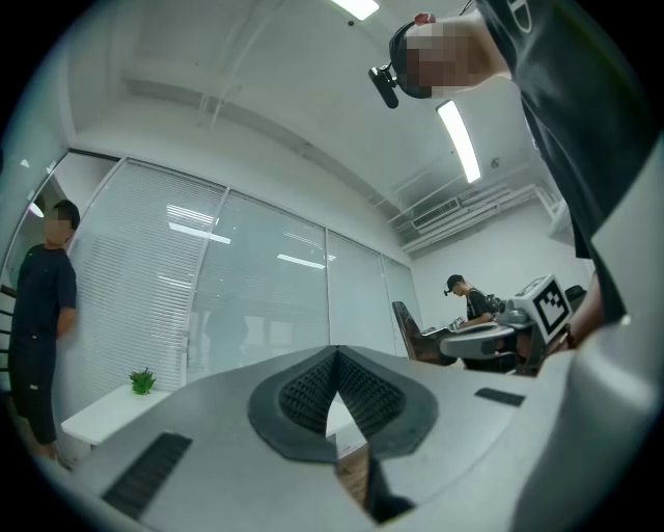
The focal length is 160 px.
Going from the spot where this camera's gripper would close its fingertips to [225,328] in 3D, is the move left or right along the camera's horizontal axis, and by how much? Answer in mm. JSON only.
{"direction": "left", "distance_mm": 714}

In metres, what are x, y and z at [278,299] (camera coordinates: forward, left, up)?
(1.204, 0.439, -0.279)

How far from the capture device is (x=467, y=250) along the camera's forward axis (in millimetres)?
2492

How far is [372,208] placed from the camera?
10.245ft

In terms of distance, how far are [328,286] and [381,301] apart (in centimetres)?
91.0

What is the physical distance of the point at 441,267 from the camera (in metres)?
2.80

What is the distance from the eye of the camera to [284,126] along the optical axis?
5.425ft

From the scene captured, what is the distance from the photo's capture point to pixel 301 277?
4.688 feet

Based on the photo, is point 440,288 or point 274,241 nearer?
point 274,241

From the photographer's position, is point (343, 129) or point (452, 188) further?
point (452, 188)

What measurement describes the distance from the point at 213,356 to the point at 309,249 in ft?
4.10

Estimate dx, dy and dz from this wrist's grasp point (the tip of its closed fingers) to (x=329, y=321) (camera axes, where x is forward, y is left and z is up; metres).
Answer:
(1.320, 0.044, -0.482)

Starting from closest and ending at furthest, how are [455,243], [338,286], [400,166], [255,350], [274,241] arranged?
1. [255,350]
2. [274,241]
3. [338,286]
4. [400,166]
5. [455,243]

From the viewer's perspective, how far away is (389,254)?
2781 millimetres

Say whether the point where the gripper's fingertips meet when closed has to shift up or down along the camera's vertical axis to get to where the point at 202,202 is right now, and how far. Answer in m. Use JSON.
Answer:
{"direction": "up", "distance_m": 0.584}

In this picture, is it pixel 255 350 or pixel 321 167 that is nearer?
pixel 255 350

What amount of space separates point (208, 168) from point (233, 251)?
95.0cm

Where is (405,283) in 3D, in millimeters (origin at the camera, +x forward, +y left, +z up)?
(2818, -1370, -344)

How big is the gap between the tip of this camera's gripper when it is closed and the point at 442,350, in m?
0.18

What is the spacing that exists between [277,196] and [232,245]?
795 mm

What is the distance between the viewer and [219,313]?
2.892 feet

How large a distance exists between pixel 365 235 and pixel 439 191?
1772mm

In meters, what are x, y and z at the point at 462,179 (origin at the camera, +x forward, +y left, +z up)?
(2.181, -2.371, 1.580)

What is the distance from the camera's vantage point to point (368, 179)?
8.141ft

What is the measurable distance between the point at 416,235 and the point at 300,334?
324.2 centimetres

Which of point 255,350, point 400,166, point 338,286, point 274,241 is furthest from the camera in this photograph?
point 400,166

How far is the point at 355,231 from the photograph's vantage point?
2318 mm
